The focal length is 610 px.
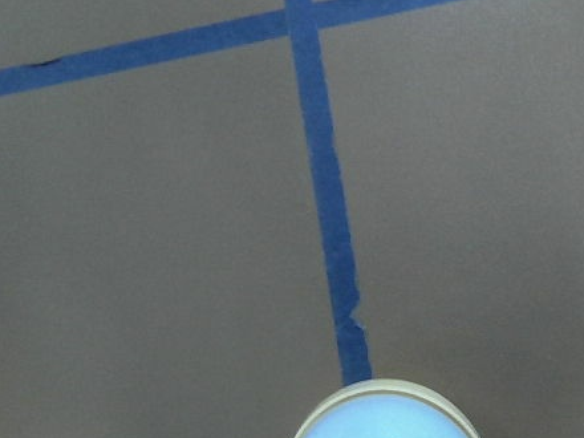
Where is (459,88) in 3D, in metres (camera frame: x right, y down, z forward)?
(0.057, -0.044, 0.205)

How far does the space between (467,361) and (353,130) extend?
8.6 centimetres

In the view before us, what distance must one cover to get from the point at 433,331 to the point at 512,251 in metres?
0.037

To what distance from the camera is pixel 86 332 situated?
0.222 meters

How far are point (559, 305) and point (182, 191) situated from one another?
0.134 metres

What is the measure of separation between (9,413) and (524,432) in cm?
17.8

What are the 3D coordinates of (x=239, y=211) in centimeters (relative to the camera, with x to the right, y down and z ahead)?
(-1.8, -0.3, 21.6)

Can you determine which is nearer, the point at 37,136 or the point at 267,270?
the point at 267,270

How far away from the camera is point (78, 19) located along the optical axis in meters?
0.234

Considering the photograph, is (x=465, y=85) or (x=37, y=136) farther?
(x=37, y=136)

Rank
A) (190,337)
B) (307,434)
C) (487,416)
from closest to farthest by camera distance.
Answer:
(307,434)
(487,416)
(190,337)

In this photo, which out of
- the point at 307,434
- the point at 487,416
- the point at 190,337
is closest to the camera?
the point at 307,434

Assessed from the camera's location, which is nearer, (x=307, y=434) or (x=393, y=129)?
(x=307, y=434)

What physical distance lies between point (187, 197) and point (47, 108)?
0.210 ft

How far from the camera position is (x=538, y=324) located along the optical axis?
19.3 centimetres

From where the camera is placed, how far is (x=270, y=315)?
8.26 inches

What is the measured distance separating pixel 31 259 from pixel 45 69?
0.070m

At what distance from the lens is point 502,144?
0.201 meters

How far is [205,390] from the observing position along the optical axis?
211mm

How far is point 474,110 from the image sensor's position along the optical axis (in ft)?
0.667

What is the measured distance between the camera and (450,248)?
20.1 centimetres

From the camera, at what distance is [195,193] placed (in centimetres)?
22.0

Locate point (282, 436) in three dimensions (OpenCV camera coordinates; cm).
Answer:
(-0.3, 7.3, 20.5)
